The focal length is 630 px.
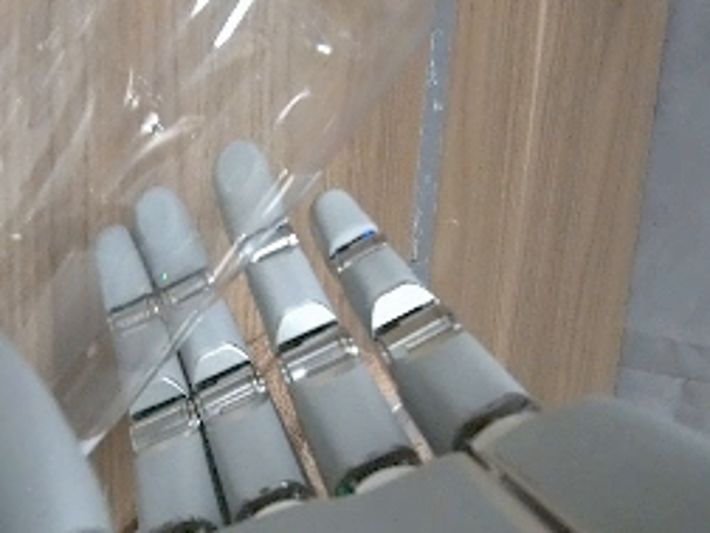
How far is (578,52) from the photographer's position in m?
0.485

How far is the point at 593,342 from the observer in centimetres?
54.3

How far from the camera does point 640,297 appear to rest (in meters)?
0.567

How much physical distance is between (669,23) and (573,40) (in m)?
0.138

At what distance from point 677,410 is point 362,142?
0.354 meters

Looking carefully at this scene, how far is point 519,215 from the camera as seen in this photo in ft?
1.479

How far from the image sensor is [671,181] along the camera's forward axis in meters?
0.561

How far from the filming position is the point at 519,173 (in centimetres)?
44.7

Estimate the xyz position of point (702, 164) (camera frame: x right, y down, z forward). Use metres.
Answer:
(0.240, -0.062, 0.548)

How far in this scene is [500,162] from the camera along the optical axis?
430 mm

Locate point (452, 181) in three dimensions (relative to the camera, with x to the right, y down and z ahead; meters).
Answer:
(0.051, -0.043, 0.396)

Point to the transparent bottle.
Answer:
(150, 49)

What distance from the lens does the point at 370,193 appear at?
345mm
